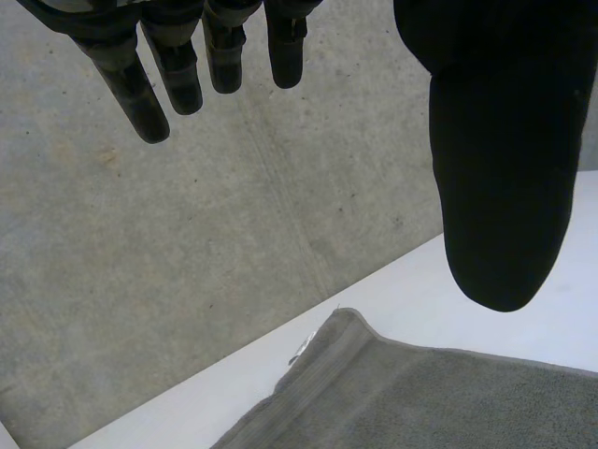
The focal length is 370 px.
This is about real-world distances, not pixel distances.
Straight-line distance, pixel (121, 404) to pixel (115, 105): 509 millimetres.
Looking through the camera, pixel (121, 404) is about 633 millimetres away.
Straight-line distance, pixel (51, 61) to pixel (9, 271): 332 millimetres.
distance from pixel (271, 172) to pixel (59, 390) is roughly 515 millimetres
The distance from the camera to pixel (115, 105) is 593 millimetres.
